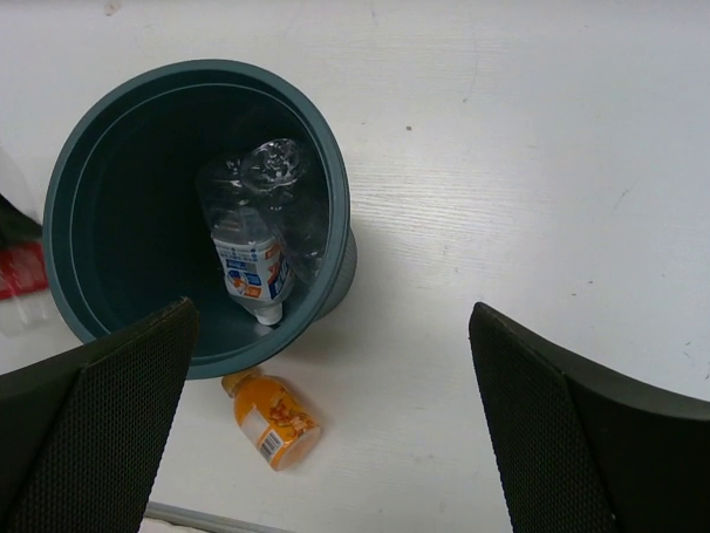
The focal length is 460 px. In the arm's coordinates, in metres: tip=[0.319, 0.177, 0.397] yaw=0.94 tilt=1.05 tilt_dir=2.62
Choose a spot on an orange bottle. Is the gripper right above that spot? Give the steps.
Orange bottle: pixel (271, 416)
Where the gripper would land: (407, 326)
Error right in the image ≈ -0.136 m
Error up in the image ≈ -0.094 m
Image right, in the arm's axes = (cos(yaw), sin(yaw)) = (cos(0.94), sin(0.94)) = (0.590, 0.808)
Image up, in the arm's axes = (-sin(yaw), cos(yaw)) = (-0.808, 0.590)
Move = error right * image right + error up * image up = -0.136 * (0.590, 0.808) + (-0.094) * (-0.808, 0.590) = (-0.004, -0.165) m
Target = tip + move = (0.319, 0.177) + (-0.004, -0.165) = (0.315, 0.012) m
Distance to move = sqrt((-0.004)^2 + (-0.165)^2) = 0.165 m
Lined up (within 0.02 m)? 0.165 >= 0.02, so no
